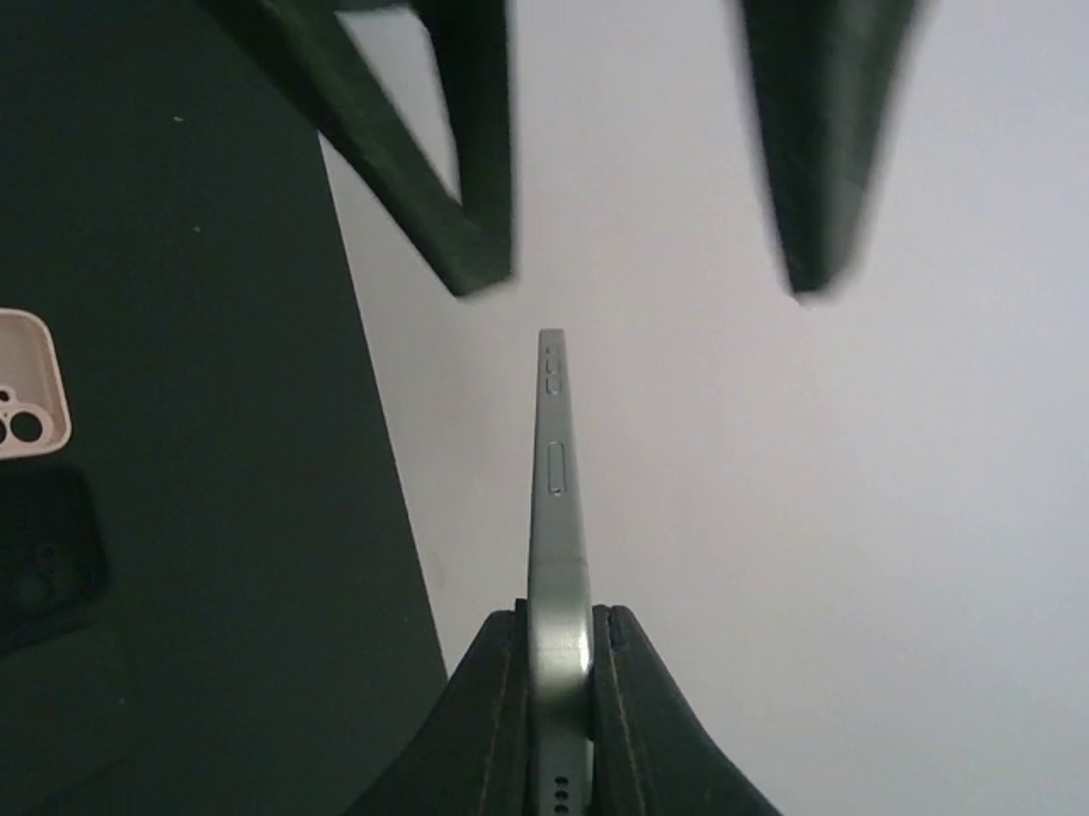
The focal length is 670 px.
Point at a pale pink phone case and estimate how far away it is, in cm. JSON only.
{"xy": [36, 424], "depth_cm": 34.2}
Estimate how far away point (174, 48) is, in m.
0.50
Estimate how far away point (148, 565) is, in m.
0.38
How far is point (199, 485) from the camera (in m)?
0.43
